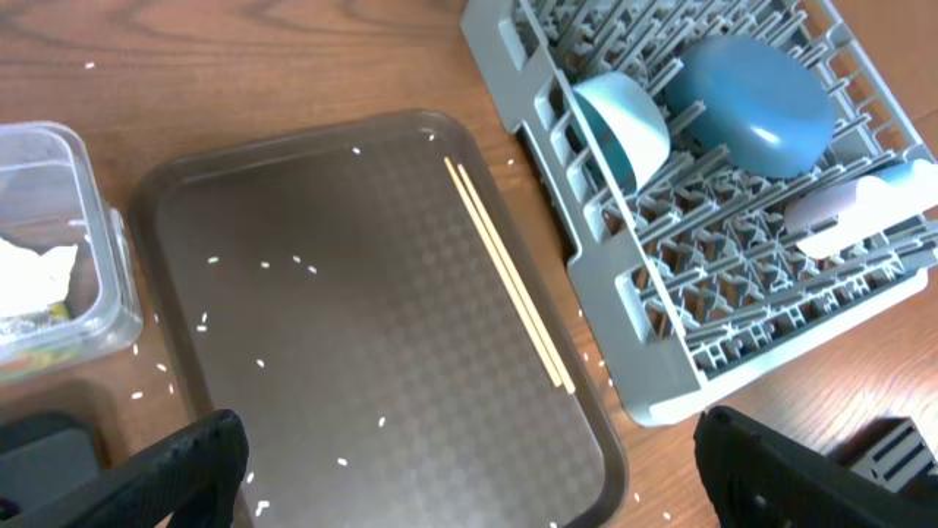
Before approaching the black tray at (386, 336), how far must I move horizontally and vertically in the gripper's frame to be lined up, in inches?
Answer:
2.8in to the left and 6.1in down
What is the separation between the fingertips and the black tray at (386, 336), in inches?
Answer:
12.2in
